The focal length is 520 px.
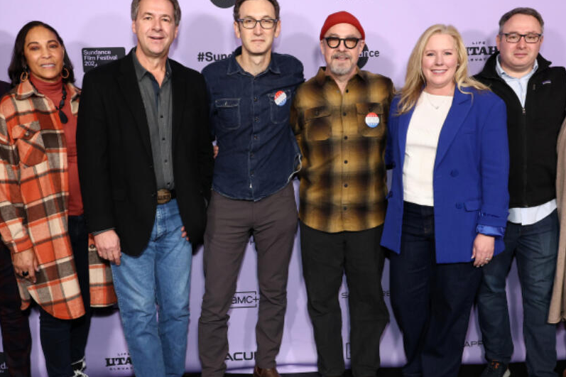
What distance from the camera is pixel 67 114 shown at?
2.45m

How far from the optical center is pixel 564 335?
3152 millimetres

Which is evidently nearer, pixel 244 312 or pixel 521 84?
pixel 521 84

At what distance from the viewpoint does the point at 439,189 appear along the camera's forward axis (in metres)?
2.33

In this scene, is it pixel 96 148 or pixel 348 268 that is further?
pixel 348 268

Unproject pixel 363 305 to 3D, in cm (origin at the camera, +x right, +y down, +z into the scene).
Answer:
(42, 61, 267)

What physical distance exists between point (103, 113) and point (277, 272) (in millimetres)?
1140

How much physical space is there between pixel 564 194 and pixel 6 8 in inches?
119

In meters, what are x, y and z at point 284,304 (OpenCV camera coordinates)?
(0.01, 0.62, 2.75)

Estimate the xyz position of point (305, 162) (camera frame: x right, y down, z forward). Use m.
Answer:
(0.11, -0.13, 2.60)

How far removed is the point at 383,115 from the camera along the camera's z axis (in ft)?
8.24

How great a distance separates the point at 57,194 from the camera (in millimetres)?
2353

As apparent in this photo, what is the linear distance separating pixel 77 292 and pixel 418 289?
1.64m

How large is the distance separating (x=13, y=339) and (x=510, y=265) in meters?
2.64

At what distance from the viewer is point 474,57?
2997 millimetres

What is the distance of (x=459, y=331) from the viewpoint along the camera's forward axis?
8.21 feet

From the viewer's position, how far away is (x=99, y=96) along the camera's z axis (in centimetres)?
225

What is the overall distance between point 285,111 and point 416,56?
66 centimetres

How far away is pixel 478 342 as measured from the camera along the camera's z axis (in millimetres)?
3138

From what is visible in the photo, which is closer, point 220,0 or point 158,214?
point 158,214

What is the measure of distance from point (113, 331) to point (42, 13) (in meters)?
1.81
